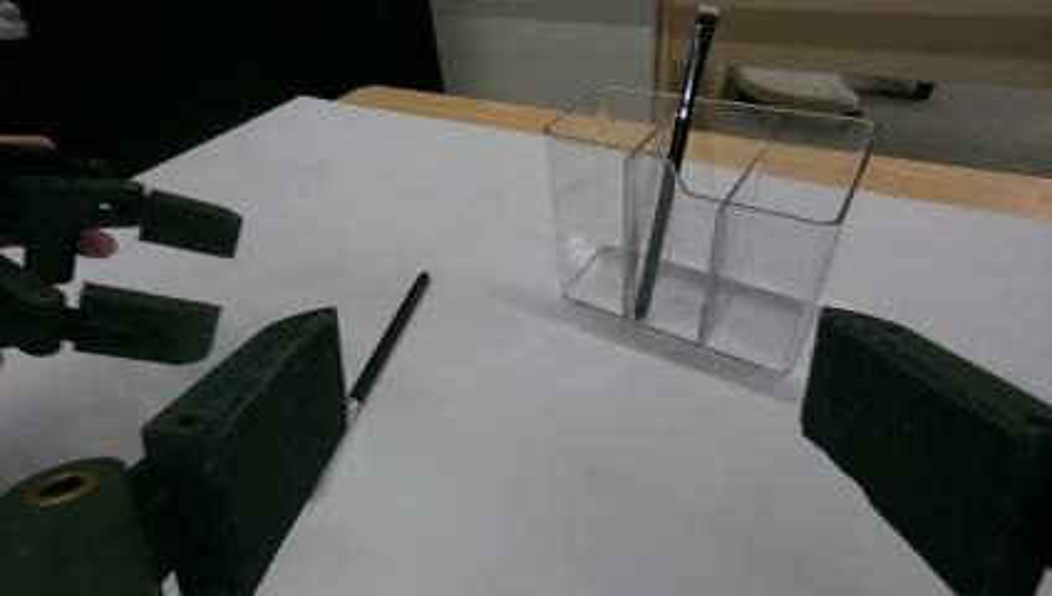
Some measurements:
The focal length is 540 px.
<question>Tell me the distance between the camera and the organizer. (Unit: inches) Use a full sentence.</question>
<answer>From the lens, the organizer is about 10 inches away.</answer>
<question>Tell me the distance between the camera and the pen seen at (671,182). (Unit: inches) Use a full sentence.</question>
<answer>From the lens, the pen seen at (671,182) is about 9 inches away.</answer>
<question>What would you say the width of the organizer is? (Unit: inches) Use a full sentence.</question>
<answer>Edge to edge, the organizer spans 5 inches.</answer>
